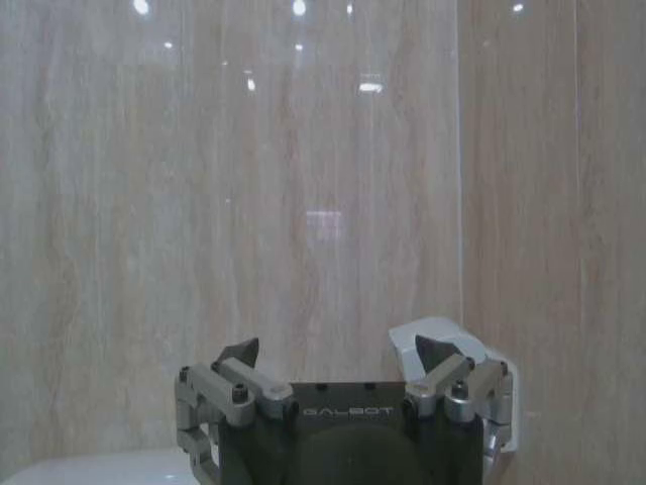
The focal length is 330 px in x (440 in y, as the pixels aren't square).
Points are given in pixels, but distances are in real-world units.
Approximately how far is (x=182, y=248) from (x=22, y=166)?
0.27 meters

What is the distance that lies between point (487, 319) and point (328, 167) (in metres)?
0.31

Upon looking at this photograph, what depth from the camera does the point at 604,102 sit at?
0.30 meters

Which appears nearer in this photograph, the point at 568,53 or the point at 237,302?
the point at 568,53

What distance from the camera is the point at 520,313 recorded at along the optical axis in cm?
42.7

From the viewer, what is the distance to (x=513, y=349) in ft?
1.45

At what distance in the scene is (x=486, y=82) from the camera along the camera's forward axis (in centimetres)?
49.5

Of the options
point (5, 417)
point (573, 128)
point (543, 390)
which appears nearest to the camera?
point (573, 128)

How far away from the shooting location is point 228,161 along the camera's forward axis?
53.0cm

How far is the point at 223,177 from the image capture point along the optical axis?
52.9 centimetres

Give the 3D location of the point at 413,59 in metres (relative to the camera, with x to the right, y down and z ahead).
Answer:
(0.146, -0.236, 0.547)

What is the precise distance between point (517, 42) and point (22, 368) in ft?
2.59

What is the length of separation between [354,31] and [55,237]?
54.3 cm

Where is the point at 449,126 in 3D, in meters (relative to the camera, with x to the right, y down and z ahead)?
(0.204, -0.149, 0.540)

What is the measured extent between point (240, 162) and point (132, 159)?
0.568ft

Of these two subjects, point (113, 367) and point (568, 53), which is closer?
point (568, 53)

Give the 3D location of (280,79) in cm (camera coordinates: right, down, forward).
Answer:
(-7.6, -20.7, 53.9)

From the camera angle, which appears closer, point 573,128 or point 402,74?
point 573,128

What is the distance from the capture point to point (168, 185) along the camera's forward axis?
525 millimetres

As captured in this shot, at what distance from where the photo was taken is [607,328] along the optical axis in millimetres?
301

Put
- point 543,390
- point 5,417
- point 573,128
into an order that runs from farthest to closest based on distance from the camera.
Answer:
point 5,417, point 543,390, point 573,128

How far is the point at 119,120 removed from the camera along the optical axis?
525 mm

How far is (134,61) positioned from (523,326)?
2.139 ft
